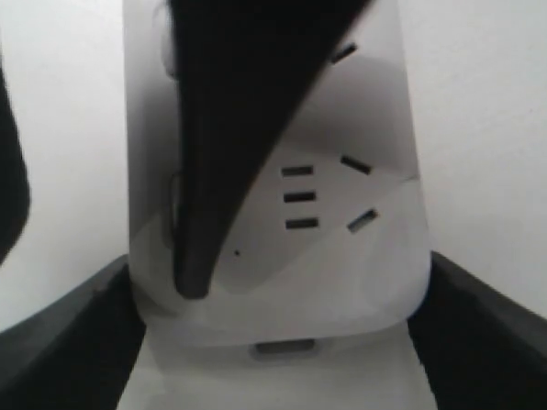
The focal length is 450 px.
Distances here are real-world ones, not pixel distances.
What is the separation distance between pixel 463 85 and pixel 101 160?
0.119 metres

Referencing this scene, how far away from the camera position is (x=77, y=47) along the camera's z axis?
145 millimetres

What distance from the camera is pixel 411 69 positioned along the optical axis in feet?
0.484

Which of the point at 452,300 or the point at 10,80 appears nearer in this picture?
the point at 452,300

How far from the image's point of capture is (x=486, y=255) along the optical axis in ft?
0.459

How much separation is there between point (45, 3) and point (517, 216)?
0.544ft

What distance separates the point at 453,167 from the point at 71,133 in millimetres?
121

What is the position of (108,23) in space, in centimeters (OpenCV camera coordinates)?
(-5.4, -6.0, 14.7)

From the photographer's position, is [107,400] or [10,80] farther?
[10,80]

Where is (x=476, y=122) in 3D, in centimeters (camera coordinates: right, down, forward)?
(6.6, -2.7, 14.6)

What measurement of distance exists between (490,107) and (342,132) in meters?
0.072

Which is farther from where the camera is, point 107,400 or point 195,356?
point 195,356

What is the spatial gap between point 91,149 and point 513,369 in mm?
124

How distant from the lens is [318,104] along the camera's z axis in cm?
10.4

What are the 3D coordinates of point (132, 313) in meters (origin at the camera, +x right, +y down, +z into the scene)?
(-0.034, 0.026, 0.110)

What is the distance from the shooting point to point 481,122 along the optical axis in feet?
0.478

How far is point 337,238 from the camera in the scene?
9.8 cm

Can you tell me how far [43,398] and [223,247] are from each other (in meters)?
0.042

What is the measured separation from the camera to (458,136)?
145 mm

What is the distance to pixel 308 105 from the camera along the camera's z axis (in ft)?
0.342

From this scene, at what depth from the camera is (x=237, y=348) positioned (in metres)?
0.133
